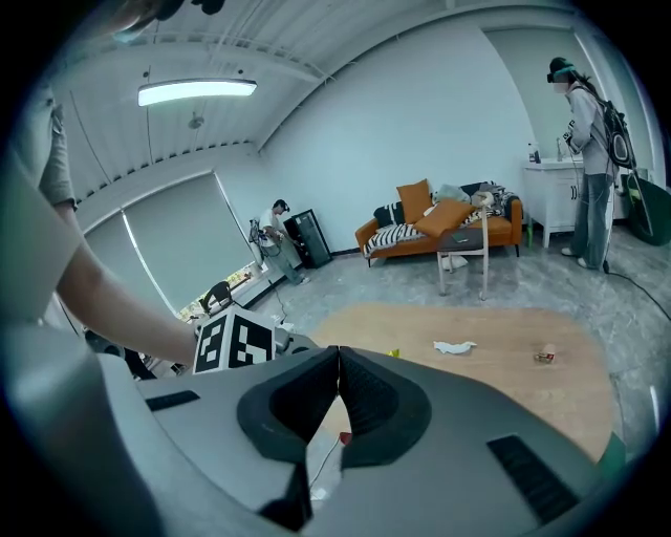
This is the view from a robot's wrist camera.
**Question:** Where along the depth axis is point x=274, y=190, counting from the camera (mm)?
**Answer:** about 2973 millimeters

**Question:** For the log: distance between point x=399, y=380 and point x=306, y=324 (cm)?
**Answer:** about 161.7 centimeters

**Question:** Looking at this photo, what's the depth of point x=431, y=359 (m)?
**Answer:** about 0.368 meters

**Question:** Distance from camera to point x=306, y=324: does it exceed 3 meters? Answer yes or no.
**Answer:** no

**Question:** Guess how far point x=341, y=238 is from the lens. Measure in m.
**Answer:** about 2.810 meters

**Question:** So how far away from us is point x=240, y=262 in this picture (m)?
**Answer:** about 2.632 meters

